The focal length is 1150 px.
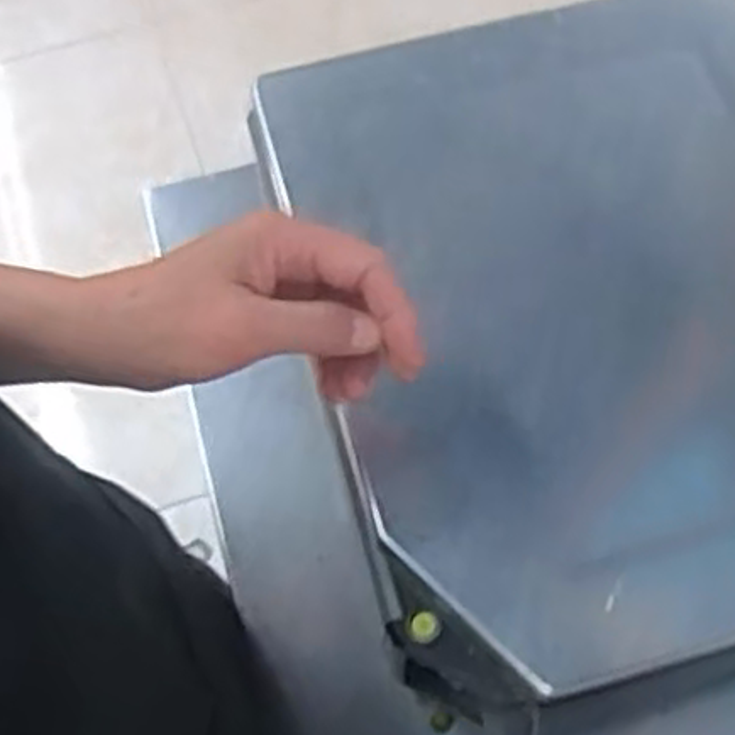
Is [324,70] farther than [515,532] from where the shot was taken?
Yes

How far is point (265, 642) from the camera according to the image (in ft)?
2.18

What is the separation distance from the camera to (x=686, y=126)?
2.016 feet

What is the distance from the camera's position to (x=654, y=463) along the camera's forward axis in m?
0.54

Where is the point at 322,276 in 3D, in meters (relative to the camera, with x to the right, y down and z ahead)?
(-0.017, -0.035, 0.448)

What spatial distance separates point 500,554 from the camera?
522 millimetres

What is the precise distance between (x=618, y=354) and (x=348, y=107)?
20.0cm

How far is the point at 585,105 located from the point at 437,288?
0.14m

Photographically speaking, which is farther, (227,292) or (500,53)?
(500,53)

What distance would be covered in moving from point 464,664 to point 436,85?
0.30 metres

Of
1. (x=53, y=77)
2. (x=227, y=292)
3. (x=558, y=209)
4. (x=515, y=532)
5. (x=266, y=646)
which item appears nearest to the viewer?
(x=227, y=292)

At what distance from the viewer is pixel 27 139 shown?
177.8cm

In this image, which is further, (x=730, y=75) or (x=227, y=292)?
(x=730, y=75)

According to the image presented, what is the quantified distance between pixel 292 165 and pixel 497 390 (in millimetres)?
165

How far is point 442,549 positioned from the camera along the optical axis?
1.717ft

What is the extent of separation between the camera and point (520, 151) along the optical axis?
612 millimetres

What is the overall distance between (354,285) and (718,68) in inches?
11.77

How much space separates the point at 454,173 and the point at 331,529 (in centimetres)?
21.7

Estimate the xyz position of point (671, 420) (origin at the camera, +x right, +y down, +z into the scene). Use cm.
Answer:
(14.5, 2.5, 55.1)

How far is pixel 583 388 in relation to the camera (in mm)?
562

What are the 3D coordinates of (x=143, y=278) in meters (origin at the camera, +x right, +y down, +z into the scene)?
(-0.086, -0.034, 0.442)

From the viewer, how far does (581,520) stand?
52.9 centimetres

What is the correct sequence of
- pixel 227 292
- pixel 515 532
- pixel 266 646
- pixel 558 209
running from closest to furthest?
1. pixel 227 292
2. pixel 515 532
3. pixel 558 209
4. pixel 266 646
